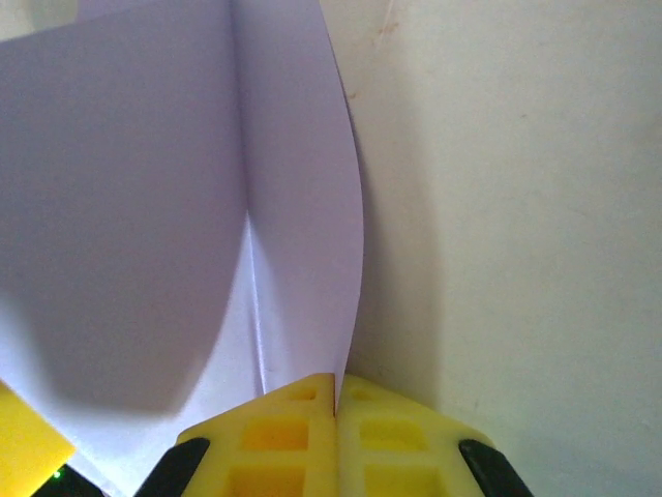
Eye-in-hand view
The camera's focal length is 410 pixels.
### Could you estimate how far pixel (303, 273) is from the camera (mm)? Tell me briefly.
Along the camera's viewing axis, pixel (303, 273) is 99 millimeters out.

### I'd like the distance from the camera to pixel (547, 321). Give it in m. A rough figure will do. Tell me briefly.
The distance between the lens and pixel (547, 321) is 0.06 meters.

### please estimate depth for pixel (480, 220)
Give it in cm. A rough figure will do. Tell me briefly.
The camera sees pixel (480, 220) at a depth of 6 centimeters.

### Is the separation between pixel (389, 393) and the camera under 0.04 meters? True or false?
False.

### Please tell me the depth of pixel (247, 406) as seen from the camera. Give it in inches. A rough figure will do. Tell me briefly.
Pixel (247, 406) is at a depth of 3 inches.

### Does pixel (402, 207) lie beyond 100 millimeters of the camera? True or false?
False.

